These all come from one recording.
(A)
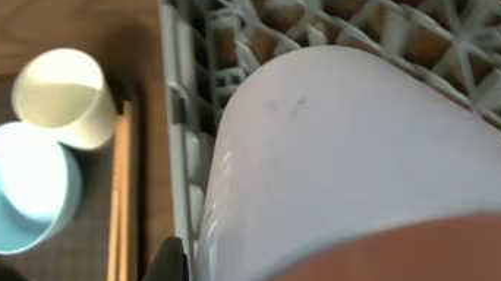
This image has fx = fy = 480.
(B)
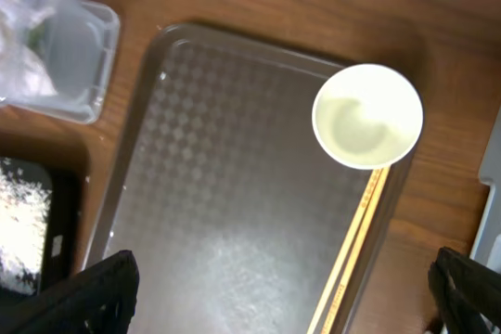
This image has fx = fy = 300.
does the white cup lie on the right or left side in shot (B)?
right
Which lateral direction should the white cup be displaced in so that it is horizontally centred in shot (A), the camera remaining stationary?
right
